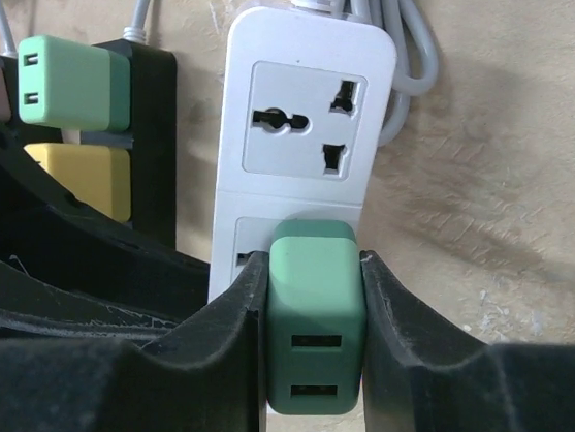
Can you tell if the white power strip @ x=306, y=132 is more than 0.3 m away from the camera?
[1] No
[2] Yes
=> [1]
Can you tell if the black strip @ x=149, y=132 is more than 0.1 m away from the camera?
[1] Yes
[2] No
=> [1]
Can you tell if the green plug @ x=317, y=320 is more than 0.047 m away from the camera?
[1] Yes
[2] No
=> [1]
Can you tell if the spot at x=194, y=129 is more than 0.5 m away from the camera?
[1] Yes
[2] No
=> [2]
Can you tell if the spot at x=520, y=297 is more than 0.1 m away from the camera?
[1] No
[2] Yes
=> [2]
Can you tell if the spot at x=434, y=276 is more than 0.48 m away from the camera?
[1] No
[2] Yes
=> [1]
